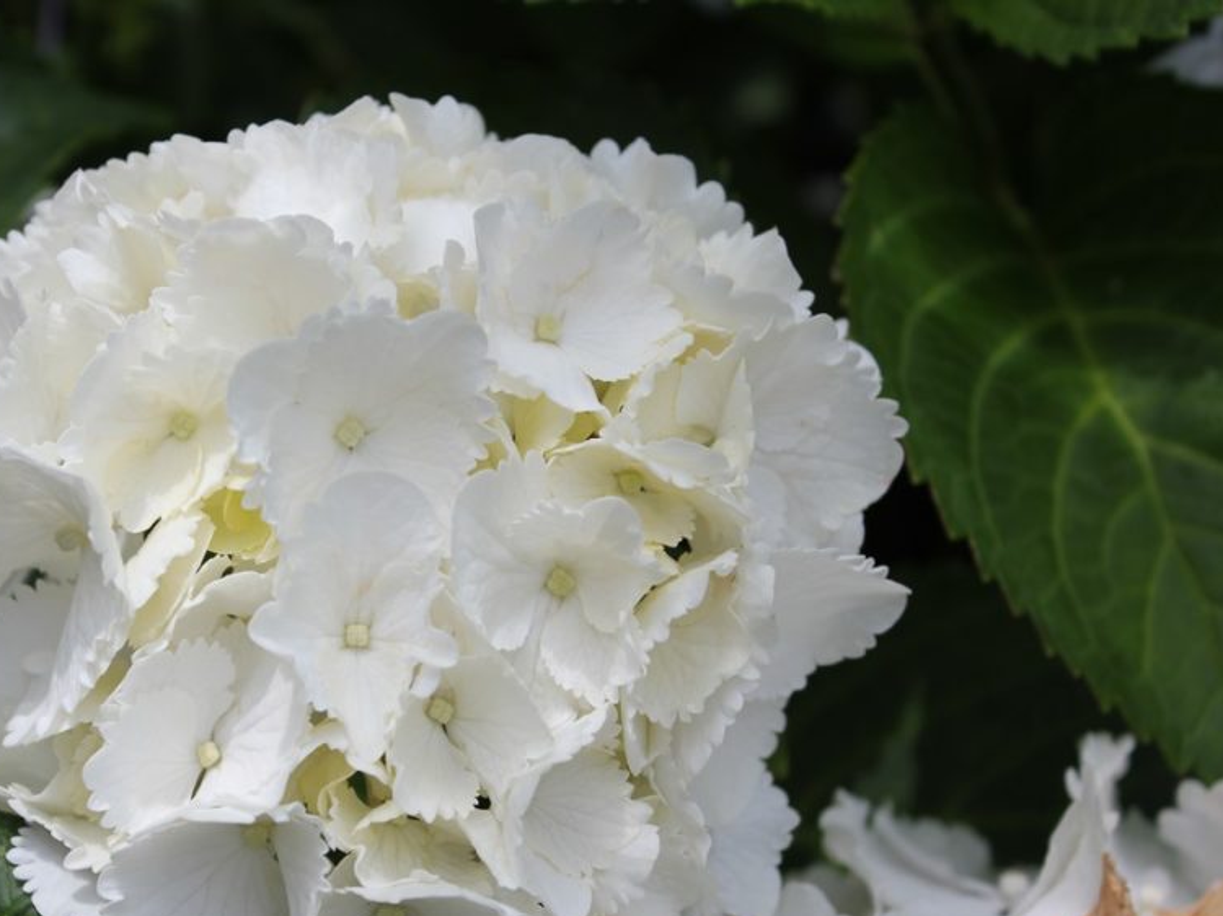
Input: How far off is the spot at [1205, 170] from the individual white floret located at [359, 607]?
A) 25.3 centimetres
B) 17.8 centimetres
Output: A
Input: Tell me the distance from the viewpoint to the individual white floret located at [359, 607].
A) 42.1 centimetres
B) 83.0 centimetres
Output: A
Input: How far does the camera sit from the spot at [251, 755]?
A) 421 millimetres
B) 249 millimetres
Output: A
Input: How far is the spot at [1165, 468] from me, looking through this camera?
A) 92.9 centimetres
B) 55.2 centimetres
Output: B
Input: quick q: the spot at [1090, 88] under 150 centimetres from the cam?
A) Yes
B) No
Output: A
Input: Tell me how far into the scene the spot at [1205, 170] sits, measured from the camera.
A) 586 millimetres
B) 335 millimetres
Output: A
